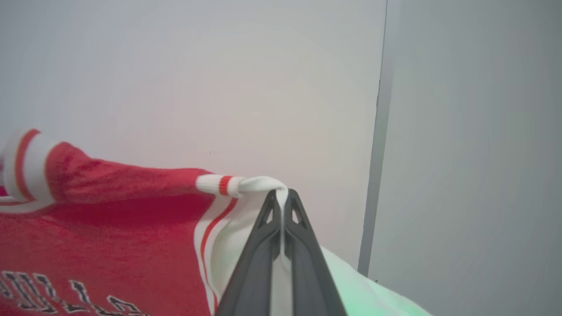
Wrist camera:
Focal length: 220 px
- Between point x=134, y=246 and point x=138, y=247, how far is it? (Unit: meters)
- about 0.005m
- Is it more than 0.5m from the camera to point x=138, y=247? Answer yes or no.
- no
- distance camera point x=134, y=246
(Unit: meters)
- about 0.223m
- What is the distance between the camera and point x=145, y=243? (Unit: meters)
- about 0.220m
